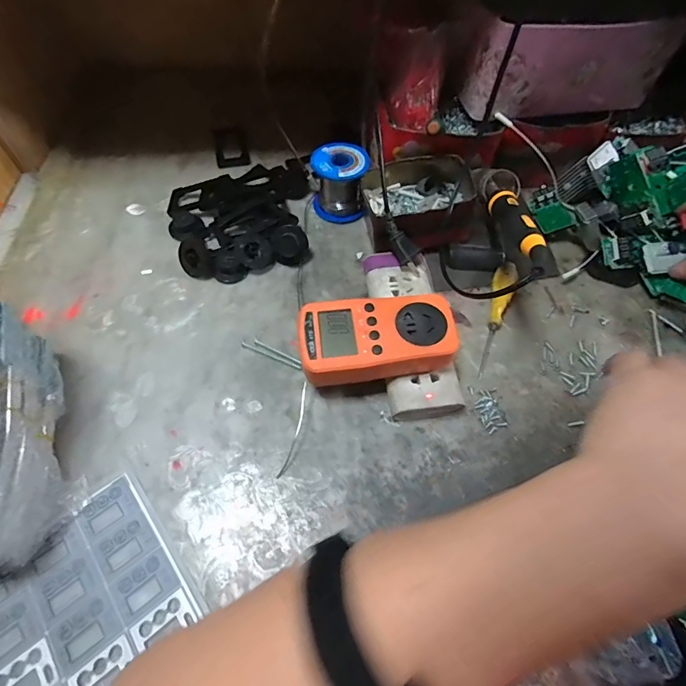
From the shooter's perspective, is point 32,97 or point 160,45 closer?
point 32,97

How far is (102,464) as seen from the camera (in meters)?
0.33

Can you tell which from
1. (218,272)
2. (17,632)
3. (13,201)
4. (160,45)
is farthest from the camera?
(160,45)

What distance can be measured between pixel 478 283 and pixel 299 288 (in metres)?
0.19

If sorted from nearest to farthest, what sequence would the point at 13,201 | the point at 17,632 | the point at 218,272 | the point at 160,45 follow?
the point at 17,632 < the point at 218,272 < the point at 13,201 < the point at 160,45

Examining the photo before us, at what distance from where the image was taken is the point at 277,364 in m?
0.38

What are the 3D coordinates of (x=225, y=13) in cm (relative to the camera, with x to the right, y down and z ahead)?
(-16.7, -46.8, 58.3)

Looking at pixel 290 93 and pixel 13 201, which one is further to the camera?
pixel 290 93

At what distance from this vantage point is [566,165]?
483 millimetres

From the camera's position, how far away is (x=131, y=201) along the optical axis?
49.0cm

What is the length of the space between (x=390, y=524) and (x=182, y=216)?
38.6 cm

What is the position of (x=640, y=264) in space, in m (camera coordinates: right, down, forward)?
(0.317, -0.084, 0.437)

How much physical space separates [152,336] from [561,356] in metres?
0.40

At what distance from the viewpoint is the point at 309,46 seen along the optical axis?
579 millimetres

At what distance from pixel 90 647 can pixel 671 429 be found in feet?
1.18

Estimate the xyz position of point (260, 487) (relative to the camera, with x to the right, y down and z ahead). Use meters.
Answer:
(-0.066, 0.115, 0.328)

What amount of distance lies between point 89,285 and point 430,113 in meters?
0.40

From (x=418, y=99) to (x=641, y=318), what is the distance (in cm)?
32.4

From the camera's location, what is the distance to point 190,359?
1.260ft

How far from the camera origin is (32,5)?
1.737 feet

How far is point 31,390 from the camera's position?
316 millimetres

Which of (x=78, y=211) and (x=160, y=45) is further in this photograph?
(x=160, y=45)

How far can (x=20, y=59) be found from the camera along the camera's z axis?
467mm
